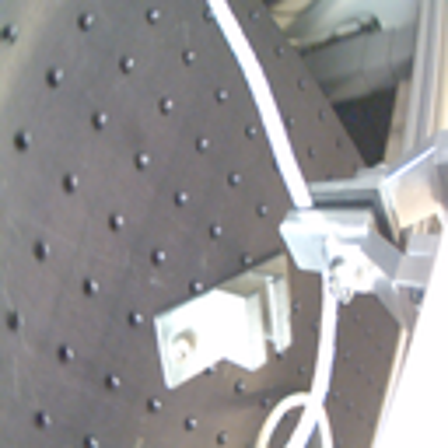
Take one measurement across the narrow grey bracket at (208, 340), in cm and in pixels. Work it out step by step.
True span ≈ 6.7 cm
Edge pixels: (164, 363), (289, 300)
Apparent span = √((289 − 164)² + (363 − 300)²) = 140 px
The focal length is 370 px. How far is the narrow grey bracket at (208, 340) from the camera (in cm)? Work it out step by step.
Distance from the camera = focal length × true span ÷ apparent span = 370 × 6.7 ÷ 140 = 17.7 cm
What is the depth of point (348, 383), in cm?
27.2
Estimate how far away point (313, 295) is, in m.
0.242
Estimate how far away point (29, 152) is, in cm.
13.5
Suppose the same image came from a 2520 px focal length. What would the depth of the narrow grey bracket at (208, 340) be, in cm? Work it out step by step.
Distance from the camera = focal length × true span ÷ apparent span = 2520 × 6.7 ÷ 140 = 120.6 cm
